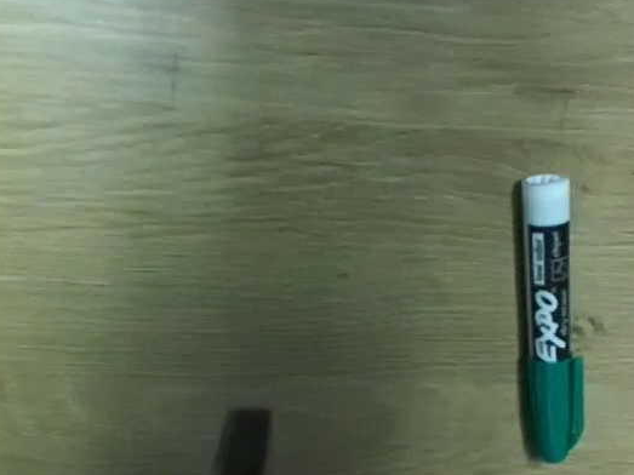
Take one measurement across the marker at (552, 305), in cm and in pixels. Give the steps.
True size ≈ 12.2 cm
Endpoints: (548, 174), (557, 461)
Size in pixels = sqrt((557 - 548)^2 + (461 - 174)^2) = 287 px
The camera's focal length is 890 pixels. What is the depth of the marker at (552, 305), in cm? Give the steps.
Distance = focal length * true size / size in pixels = 890 * 12.2 / 287 = 37.8 cm
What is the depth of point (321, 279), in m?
0.35
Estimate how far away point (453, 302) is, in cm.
36.6
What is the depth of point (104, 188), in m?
0.32
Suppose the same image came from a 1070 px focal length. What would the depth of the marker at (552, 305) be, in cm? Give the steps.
Distance = focal length * true size / size in pixels = 1070 * 12.2 / 287 = 45.5 cm
